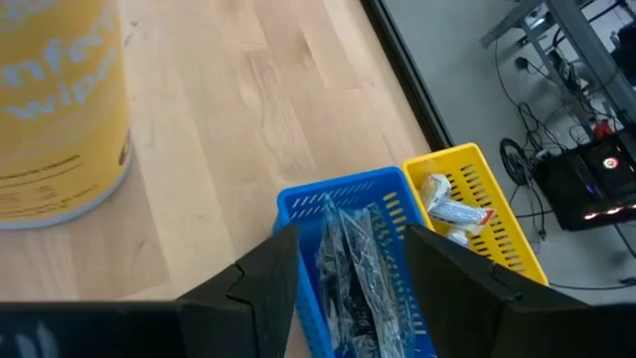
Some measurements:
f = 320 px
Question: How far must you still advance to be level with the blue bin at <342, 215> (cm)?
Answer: Close to 10.3 centimeters.

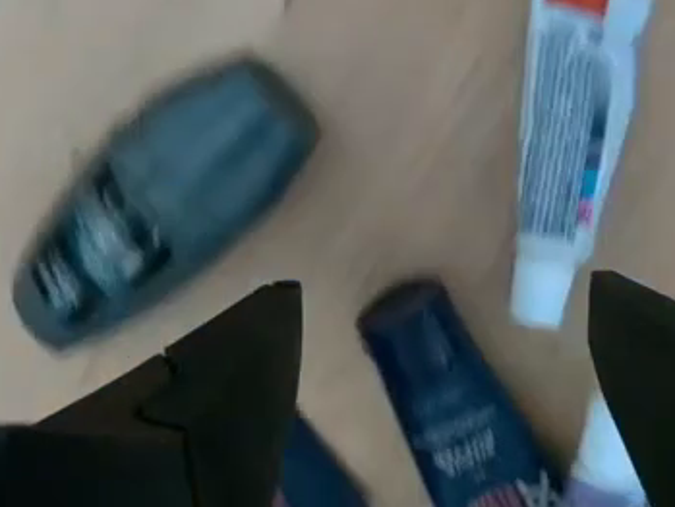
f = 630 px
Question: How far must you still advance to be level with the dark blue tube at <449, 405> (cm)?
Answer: Close to 5.0 centimeters.

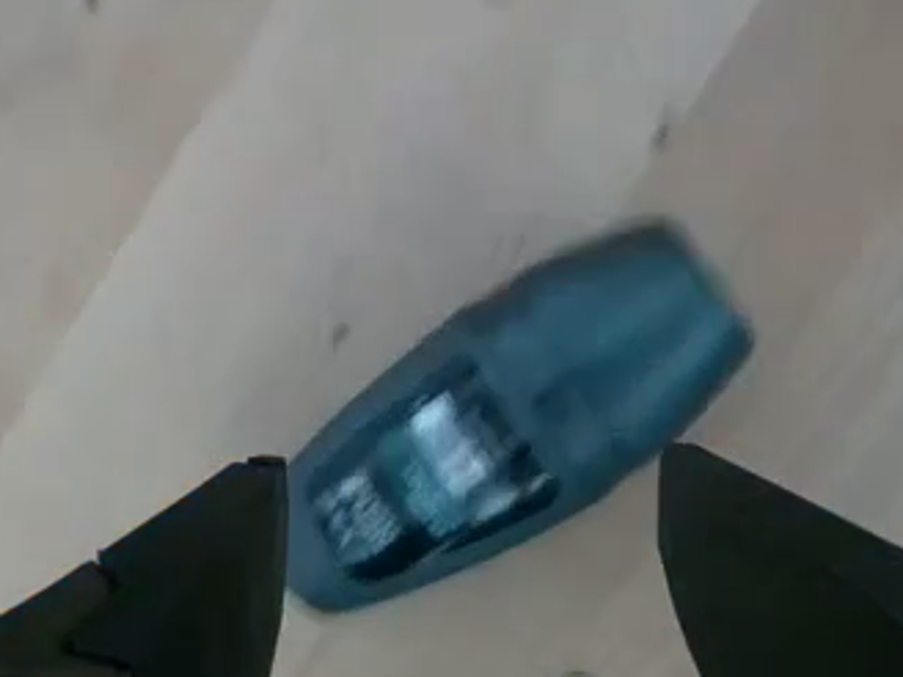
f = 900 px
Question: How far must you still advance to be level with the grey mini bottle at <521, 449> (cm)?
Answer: Close to 4.8 centimeters.

